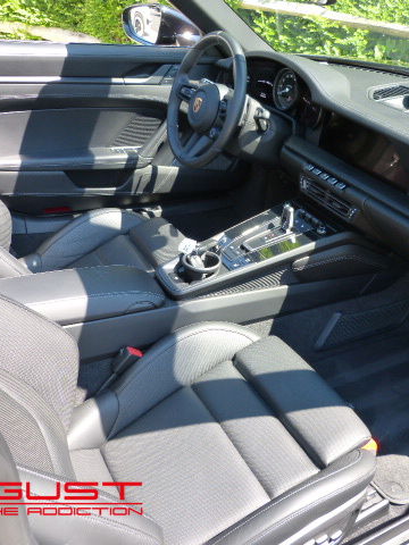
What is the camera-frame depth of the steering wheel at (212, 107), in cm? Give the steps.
Edge pixels: (227, 33), (188, 167)
Actual size across the line of sight ≈ 37.7 cm
Apparent size = √((227 − 188)² + (167 − 33)²) = 140 px
Focal length ≈ 530 px
Depth = focal length × actual size ÷ apparent size = 530 × 37.7 ÷ 140 = 142.7 cm
